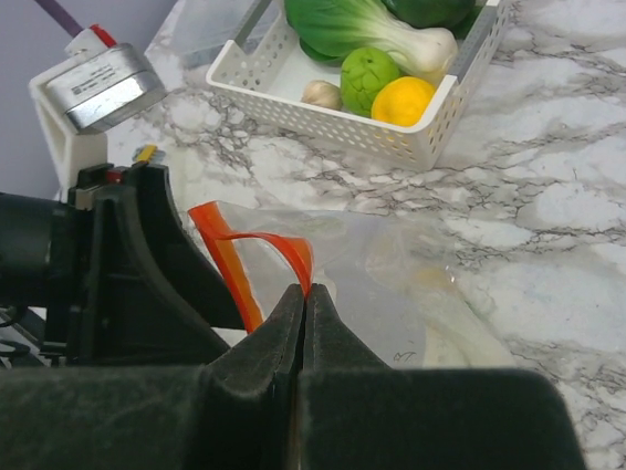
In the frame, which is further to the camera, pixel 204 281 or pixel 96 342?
pixel 204 281

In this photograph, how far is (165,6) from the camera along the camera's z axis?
0.839 meters

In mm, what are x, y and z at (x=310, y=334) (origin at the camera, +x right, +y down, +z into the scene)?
(-1, 23, 99)

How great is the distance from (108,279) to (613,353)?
34.3cm

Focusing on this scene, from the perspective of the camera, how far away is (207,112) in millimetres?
630

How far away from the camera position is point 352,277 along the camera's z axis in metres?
0.425

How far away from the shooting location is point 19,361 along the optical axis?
0.578 m

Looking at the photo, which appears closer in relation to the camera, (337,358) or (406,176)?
(337,358)

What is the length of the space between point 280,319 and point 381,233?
0.335m

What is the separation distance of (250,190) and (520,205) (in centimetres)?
30.4

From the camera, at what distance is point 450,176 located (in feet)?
1.397

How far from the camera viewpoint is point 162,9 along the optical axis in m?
0.834

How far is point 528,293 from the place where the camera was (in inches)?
13.96

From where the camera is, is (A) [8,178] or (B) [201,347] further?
(A) [8,178]

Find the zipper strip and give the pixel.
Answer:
(229,257)

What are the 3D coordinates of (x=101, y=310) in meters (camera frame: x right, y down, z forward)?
(-0.092, 0.033, 0.191)

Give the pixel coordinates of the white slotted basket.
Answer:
(335, 128)

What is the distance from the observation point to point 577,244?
352 millimetres

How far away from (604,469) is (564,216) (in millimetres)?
195
